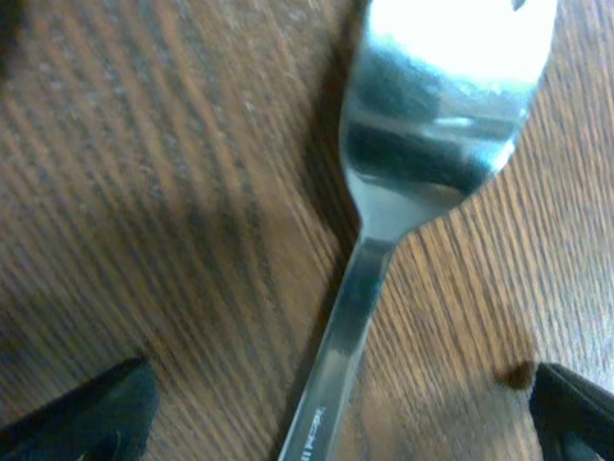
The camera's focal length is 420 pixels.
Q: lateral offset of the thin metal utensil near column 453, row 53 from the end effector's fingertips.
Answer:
Right by 1.6 centimetres
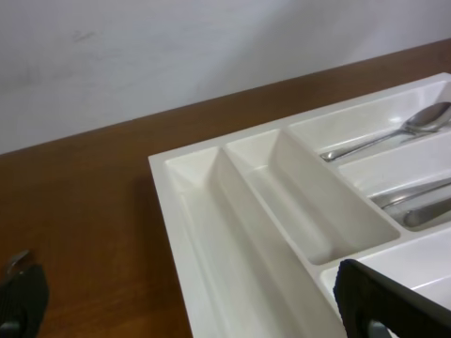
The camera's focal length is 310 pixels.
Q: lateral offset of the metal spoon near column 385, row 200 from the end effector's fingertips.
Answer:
Right by 20.1 centimetres
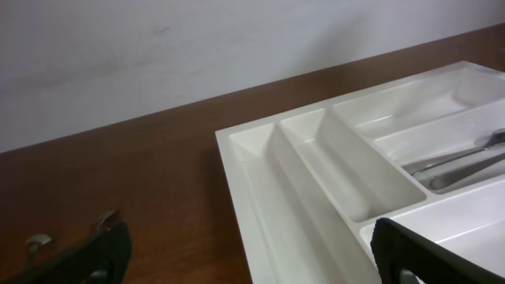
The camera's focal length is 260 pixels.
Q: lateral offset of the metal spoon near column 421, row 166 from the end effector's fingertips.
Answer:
Right by 21.1 centimetres
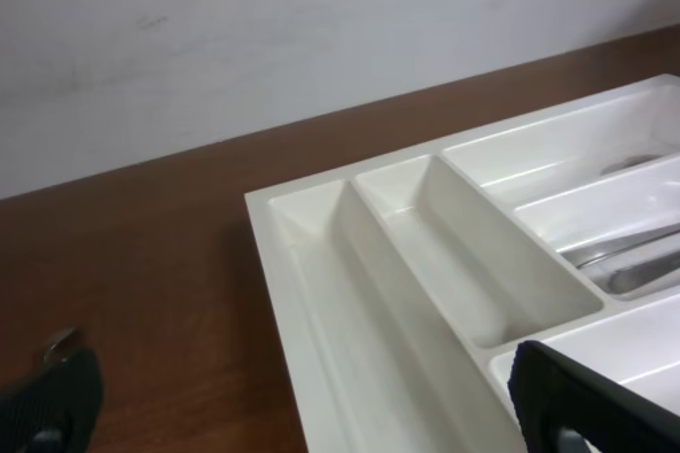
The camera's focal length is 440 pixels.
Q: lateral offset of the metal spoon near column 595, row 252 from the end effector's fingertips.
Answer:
Right by 21.0 centimetres
